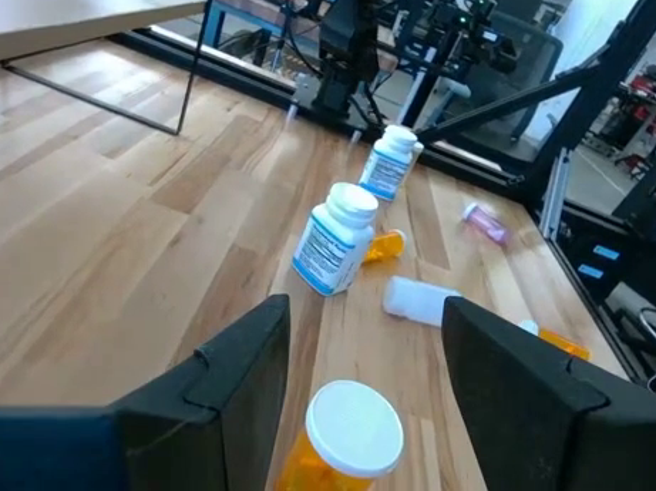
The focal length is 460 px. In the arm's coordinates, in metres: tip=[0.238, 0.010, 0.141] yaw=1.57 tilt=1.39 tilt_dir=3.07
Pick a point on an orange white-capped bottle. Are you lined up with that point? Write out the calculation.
Orange white-capped bottle: pixel (347, 433)
Spot straight below the gripper: below the image
Gap right in the image ≈ 0.032 m
Gap up in the image ≈ 0.043 m
Image right, in the arm's axes = (cos(yaw), sin(yaw)) = (cos(1.57), sin(1.57)) = (0.001, 1.000)
Image up, in the arm's axes = (-sin(yaw), cos(yaw)) = (-1.000, 0.001)
Move = gap right × image right + gap up × image up = 0.032 × (0.001, 1.000) + 0.043 × (-1.000, 0.001) = (-0.043, 0.032) m
New position = tip + move = (0.238, 0.010) + (-0.043, 0.032) = (0.195, 0.042) m
Distance to move = √((-0.043)² + 0.032²) = 0.054 m
Lined up (within 0.02 m)? 0.054 ≥ 0.02, so no
